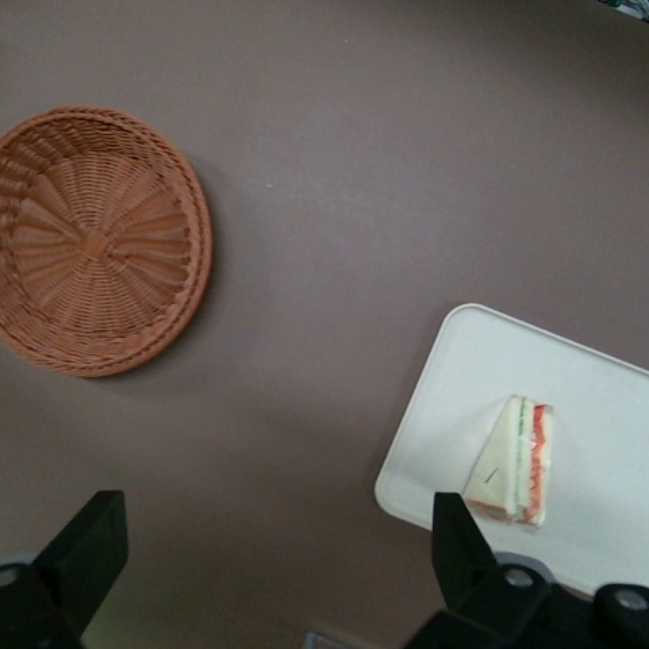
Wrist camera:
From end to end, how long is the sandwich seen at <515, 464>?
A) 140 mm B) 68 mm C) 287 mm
A)
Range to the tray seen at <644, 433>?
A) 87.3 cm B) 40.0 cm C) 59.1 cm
C)
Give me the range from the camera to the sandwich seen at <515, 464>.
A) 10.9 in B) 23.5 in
B)
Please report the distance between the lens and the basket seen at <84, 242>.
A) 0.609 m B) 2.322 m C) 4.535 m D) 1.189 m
A)
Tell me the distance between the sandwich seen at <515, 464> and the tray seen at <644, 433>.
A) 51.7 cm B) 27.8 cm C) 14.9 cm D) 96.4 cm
C)
